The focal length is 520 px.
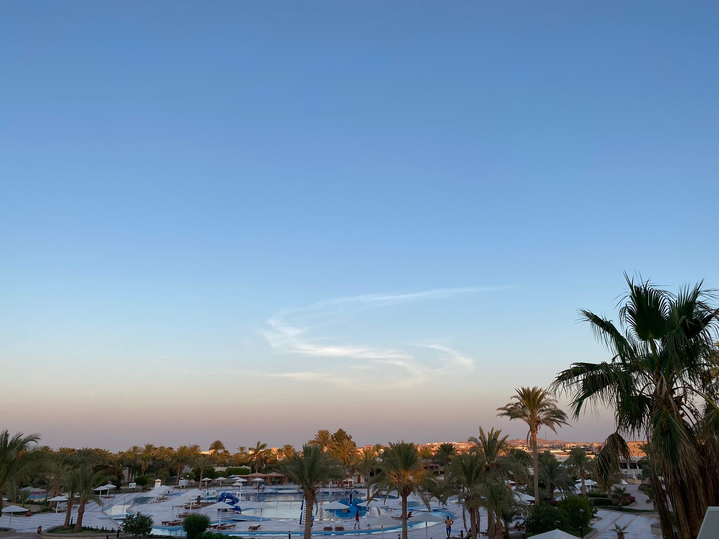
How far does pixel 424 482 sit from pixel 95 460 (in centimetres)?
5164

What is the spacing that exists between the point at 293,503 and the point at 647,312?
57073 mm

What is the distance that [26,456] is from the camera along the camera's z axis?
77.0 ft

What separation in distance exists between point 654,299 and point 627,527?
1222 inches

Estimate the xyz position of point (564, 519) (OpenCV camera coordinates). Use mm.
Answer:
(10434, 12697, 26578)

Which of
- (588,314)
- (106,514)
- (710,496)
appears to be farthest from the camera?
(106,514)

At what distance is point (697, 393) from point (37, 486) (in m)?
78.3

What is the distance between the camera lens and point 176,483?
7050 centimetres

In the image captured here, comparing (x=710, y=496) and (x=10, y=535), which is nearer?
(x=710, y=496)

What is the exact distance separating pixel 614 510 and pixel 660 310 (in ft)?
139

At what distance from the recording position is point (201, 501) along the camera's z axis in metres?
53.5

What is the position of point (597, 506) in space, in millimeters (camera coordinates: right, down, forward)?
(20804, 20765, 45688)

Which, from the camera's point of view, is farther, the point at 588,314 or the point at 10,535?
the point at 10,535

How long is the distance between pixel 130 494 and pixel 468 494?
49598 millimetres

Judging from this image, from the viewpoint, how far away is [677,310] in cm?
959

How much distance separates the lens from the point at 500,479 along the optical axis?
27719 mm

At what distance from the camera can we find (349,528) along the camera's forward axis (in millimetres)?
38938

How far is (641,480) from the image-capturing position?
70562mm

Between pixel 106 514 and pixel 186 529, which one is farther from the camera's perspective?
pixel 106 514

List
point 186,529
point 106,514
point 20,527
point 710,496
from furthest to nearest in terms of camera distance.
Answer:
point 106,514 → point 20,527 → point 186,529 → point 710,496

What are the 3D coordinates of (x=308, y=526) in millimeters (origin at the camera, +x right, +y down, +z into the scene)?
(-2446, 12425, 25281)

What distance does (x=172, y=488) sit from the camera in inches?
2608

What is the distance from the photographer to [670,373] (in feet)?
31.8
